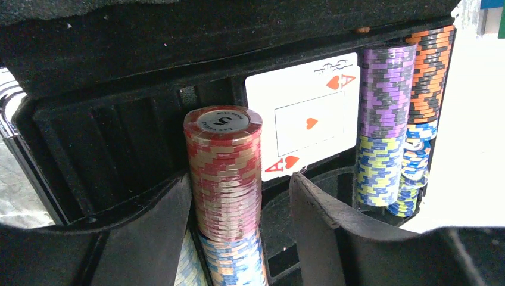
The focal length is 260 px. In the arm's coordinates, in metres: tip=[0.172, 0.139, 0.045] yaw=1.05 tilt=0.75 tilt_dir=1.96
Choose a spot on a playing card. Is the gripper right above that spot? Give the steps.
Playing card: pixel (304, 116)
Spot straight below the gripper: (241, 174)
Error right in the picture ~ 0.052 m
Error up in the picture ~ 0.028 m
Picture right, in the arm's axes = (cos(yaw), sin(yaw)) = (cos(1.05), sin(1.05)) = (0.498, 0.867)
Picture up, in the arm's axes = (-sin(yaw), cos(yaw)) = (-0.867, 0.498)
Move = error right * picture right + error up * picture up = 0.052 * (0.498, 0.867) + 0.028 * (-0.867, 0.498) = (0.002, 0.059) m
Target = tip + move = (0.172, 0.139) + (0.002, 0.059) = (0.174, 0.198) m
Distance to move = sqrt(0.002**2 + 0.059**2) = 0.059 m
Lined up (within 0.02 m)? 0.059 >= 0.02, so no
